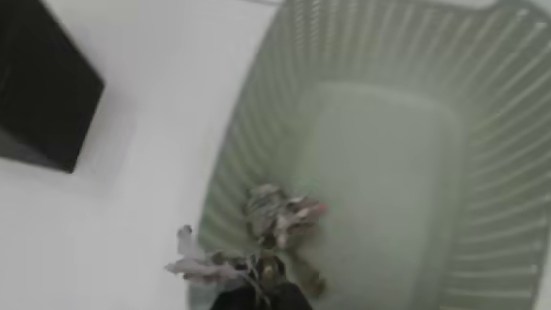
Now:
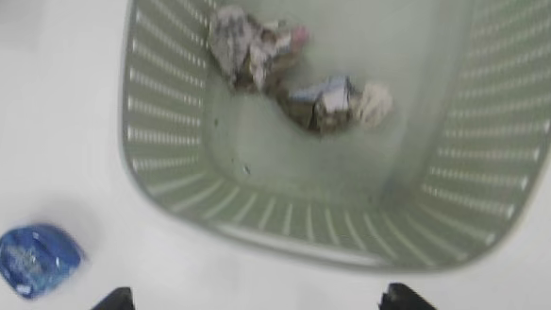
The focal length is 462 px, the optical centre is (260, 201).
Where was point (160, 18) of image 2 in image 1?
[214, 198]
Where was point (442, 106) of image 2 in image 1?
[440, 270]
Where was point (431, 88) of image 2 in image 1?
[430, 255]
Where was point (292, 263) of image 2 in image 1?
out of view
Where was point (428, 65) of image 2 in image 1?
[427, 236]
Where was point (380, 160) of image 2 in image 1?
out of view
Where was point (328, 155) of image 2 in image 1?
[345, 308]
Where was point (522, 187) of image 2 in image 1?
out of view
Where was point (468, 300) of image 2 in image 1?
out of view
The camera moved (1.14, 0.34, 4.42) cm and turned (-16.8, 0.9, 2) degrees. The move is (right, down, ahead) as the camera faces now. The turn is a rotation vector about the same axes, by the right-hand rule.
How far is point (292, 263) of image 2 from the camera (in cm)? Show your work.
In image 1: out of view, so can't triangulate
Depth by eye ≈ 26.1 cm
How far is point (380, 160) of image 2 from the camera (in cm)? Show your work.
In image 1: out of view, so can't triangulate
Depth by eye ≈ 24.9 cm
